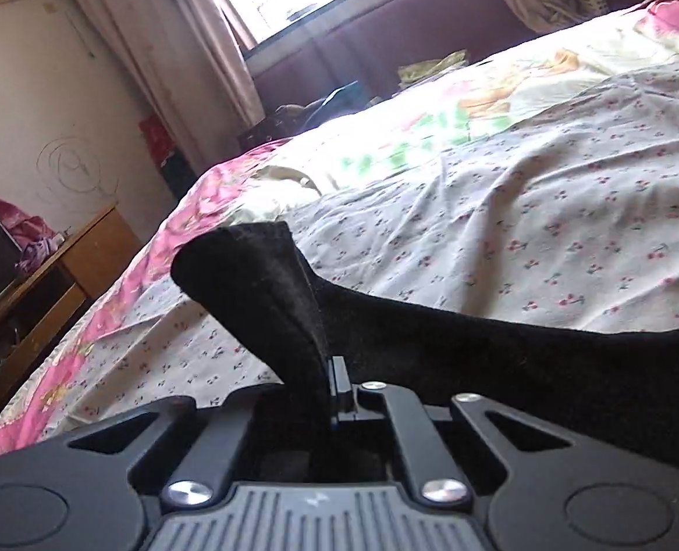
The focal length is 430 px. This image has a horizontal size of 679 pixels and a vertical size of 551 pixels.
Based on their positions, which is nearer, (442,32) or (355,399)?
(355,399)

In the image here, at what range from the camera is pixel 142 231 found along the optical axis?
7.232 ft

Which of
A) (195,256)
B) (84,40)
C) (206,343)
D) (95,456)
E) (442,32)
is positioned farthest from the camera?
(84,40)

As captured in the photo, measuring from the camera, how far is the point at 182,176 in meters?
2.424

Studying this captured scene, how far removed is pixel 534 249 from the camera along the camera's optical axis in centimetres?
34.1

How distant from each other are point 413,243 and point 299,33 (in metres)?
1.988

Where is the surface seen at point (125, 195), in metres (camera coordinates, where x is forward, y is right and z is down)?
(2.168, -1.172, -0.438)

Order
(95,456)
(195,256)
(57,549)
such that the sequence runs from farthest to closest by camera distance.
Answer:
(195,256) > (95,456) > (57,549)

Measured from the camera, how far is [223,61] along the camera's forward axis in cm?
199.2

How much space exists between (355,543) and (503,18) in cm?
209.7

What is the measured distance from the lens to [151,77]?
2138mm

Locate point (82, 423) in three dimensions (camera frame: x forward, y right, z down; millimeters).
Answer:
(445, -312, 185)

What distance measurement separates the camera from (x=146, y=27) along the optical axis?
6.563 feet

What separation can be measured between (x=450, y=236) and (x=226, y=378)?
26.4cm

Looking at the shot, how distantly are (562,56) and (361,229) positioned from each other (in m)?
0.535

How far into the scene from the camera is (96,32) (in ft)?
6.883

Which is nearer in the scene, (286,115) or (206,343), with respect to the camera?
(206,343)

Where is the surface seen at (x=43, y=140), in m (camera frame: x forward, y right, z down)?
(1.734, -1.470, -0.670)

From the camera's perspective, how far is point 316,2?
2.062m

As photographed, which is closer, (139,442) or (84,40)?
(139,442)

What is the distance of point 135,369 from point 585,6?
6.867ft

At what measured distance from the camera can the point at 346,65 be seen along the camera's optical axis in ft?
6.337

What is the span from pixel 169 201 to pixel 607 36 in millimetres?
2387
